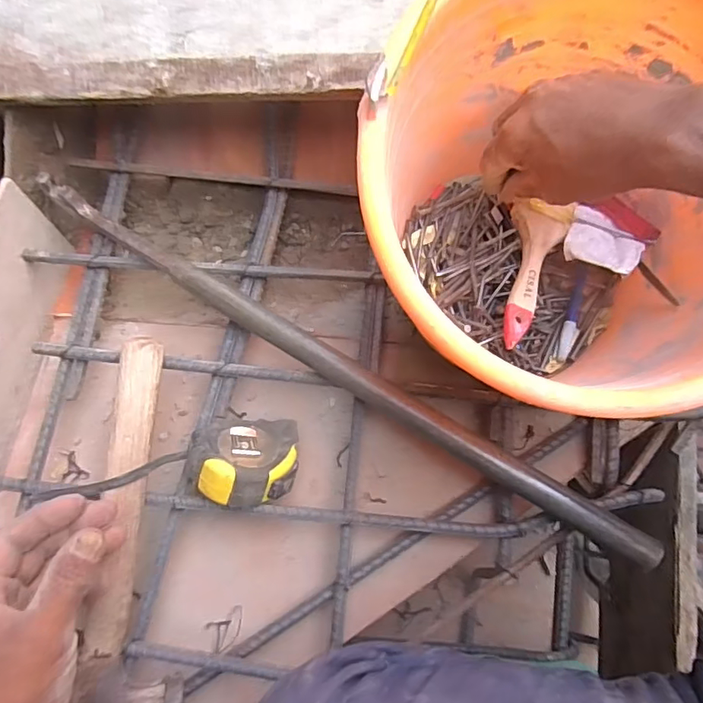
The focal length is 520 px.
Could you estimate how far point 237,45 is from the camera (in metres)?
0.451

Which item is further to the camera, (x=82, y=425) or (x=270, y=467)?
(x=82, y=425)

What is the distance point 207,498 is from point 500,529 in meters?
0.245

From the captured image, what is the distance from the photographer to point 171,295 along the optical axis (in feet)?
1.870

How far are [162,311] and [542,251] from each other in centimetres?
38.6

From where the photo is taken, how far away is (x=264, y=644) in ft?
1.365

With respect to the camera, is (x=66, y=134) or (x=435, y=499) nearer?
(x=435, y=499)

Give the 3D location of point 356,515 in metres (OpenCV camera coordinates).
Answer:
(0.004, 0.139, 0.430)

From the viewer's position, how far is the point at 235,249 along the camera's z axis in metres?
0.582

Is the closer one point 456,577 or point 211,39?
point 211,39

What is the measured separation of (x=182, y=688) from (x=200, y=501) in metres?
0.138

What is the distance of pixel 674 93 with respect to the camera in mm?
304

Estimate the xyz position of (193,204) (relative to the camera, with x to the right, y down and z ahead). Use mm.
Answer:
(-177, -163, 593)

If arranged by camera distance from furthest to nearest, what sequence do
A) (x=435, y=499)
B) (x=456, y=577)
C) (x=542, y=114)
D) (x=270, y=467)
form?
1. (x=456, y=577)
2. (x=435, y=499)
3. (x=270, y=467)
4. (x=542, y=114)

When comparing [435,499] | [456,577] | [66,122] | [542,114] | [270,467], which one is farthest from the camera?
[456,577]

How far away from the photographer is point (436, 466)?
480 mm

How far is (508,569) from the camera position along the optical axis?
0.439m

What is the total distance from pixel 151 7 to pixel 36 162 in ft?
0.600

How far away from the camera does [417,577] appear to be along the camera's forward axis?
446 mm

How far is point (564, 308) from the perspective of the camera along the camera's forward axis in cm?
47.8

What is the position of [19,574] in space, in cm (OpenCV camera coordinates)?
(-21.2, 14.4, 32.6)

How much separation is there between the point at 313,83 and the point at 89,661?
18.93 inches

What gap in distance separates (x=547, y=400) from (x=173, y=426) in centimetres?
37.1
